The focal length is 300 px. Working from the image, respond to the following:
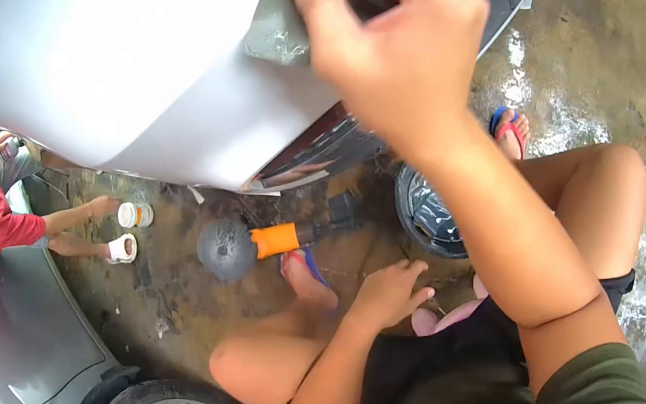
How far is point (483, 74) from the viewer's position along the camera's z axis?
2.477 feet

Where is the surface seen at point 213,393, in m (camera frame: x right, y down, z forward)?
(-0.434, 0.711, 0.923)

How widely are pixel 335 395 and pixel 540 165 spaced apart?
48.9cm

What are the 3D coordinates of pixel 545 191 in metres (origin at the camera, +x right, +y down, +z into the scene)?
(0.380, -0.025, 0.416)

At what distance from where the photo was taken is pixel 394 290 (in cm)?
42.1

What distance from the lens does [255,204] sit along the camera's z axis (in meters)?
0.969

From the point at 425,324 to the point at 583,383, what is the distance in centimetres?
64.2

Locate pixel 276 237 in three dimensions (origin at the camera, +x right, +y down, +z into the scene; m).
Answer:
(-0.130, 0.098, 0.839)

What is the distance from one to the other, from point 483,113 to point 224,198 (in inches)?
34.65

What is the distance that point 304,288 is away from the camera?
80.1 centimetres

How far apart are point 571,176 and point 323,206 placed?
0.673 metres

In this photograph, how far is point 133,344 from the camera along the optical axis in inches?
44.02

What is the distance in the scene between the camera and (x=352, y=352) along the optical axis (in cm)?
36.7

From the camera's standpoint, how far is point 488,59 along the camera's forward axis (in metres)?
0.751

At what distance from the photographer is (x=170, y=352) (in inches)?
41.14

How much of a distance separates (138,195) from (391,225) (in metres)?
1.042

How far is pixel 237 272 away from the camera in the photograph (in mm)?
763
